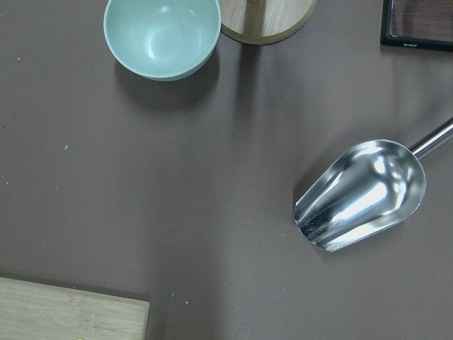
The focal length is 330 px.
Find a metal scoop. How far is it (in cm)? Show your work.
Location: (371, 189)
Opposite edges: (362, 143), (396, 222)
Size in the image = √((396 − 362)² + (222 − 143)²) = 86 px
Physical size ≈ 9.5 cm
Distance = focal length × physical size ÷ size in the image = 330 × 9.5 ÷ 86 = 36.5 cm
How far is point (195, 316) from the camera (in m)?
0.39
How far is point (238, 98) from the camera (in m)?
0.41
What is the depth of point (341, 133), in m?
0.40
